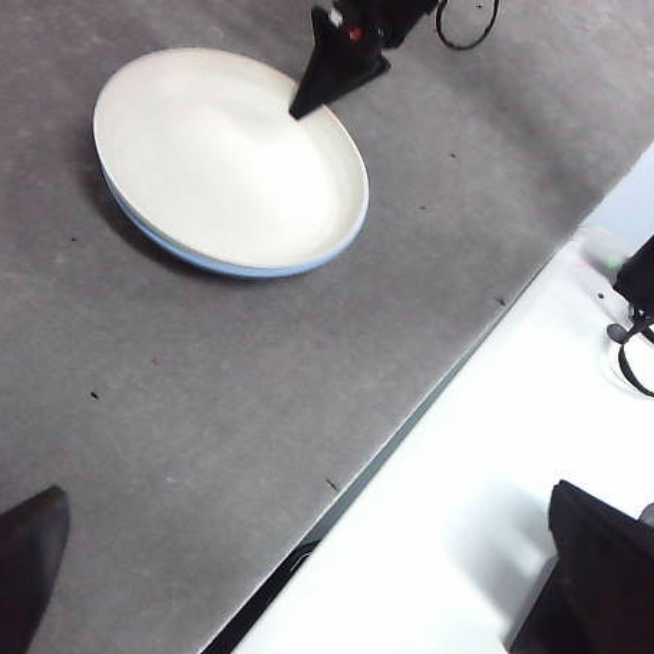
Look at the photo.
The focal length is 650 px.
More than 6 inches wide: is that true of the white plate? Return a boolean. True
